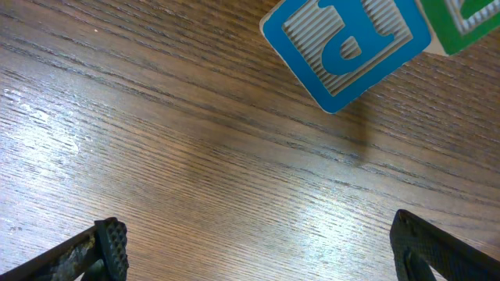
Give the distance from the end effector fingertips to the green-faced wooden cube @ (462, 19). roughly 87mm
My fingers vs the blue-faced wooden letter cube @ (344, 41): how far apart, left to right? 23mm to the right
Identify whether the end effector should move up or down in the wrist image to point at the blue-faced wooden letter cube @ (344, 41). up
